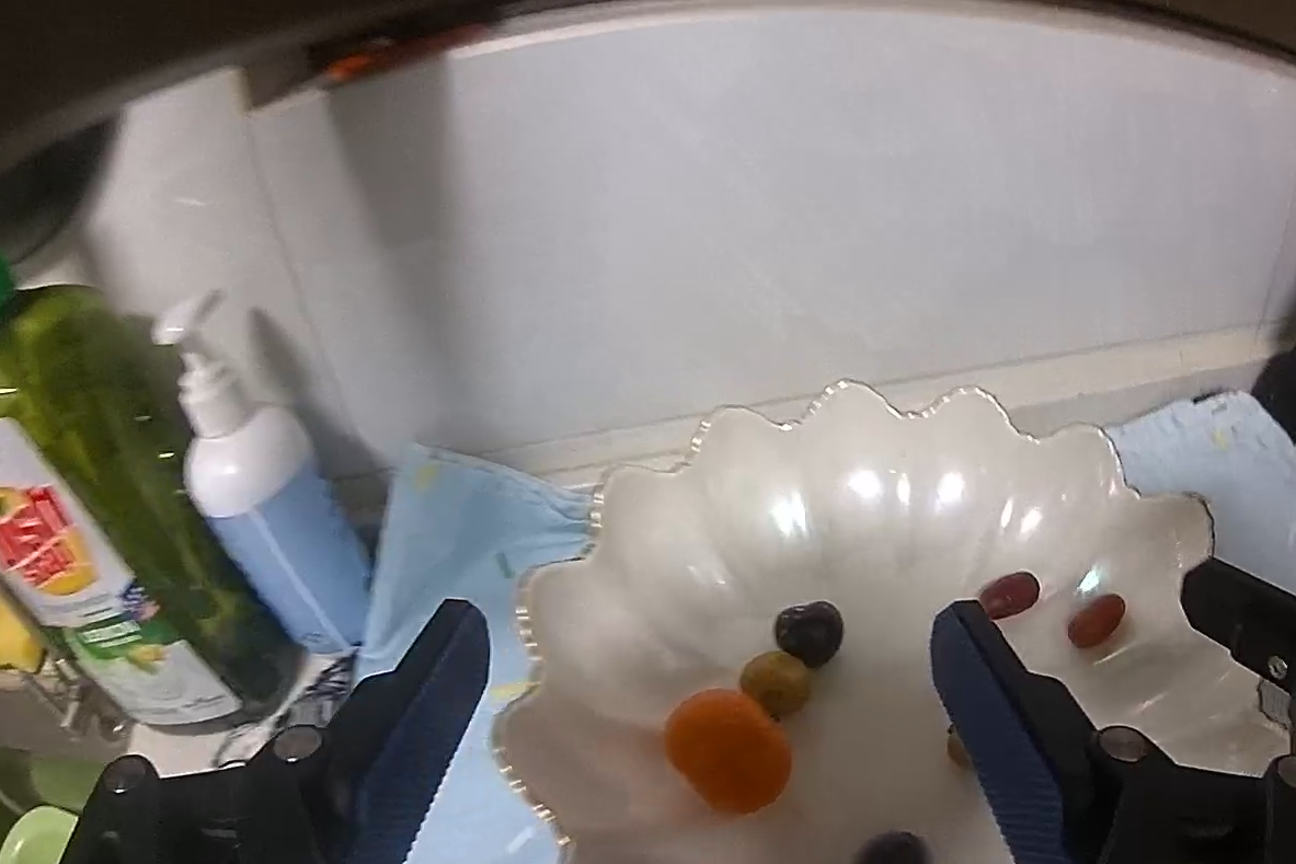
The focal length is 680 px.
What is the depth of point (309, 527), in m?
0.249
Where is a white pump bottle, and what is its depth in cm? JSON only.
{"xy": [263, 495], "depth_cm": 22.6}
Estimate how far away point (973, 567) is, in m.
0.292
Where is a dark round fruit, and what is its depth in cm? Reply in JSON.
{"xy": [809, 632], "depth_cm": 25.9}
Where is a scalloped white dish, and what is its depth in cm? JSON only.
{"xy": [937, 474], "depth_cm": 30.7}
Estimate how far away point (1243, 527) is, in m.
0.292
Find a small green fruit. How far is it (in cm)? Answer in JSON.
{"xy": [777, 682], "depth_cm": 24.3}
